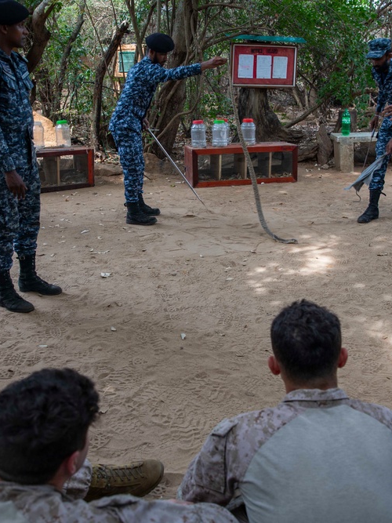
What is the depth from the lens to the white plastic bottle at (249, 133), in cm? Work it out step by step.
Edge pixels: (248, 117), (248, 145)
Real size across the line of sight ≈ 36.2 cm
Apparent size = 145 − 117 = 28 px
Focal length ≈ 620 px
Depth = focal length × real size ÷ apparent size = 620 × 36.2 ÷ 28 = 801.6 cm
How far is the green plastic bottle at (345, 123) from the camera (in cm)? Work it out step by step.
Edge pixels: (346, 108), (345, 136)
Real size across the line of sight ≈ 38.2 cm
Apparent size = √((346 − 345)² + (136 − 108)²) = 28 px
Depth = focal length × real size ÷ apparent size = 620 × 38.2 ÷ 28 = 845.9 cm
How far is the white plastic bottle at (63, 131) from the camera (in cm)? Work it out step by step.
Edge pixels: (62, 119), (64, 147)
Real size across the line of sight ≈ 34.6 cm
Apparent size = √((64 − 62)² + (147 − 119)²) = 28 px
Depth = focal length × real size ÷ apparent size = 620 × 34.6 ÷ 28 = 766.1 cm
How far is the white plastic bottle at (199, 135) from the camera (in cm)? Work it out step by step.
Edge pixels: (198, 119), (199, 147)
Real size across the line of sight ≈ 34.5 cm
Apparent size = √((199 − 198)² + (147 − 119)²) = 28 px
Depth = focal length × real size ÷ apparent size = 620 × 34.5 ÷ 28 = 763.9 cm
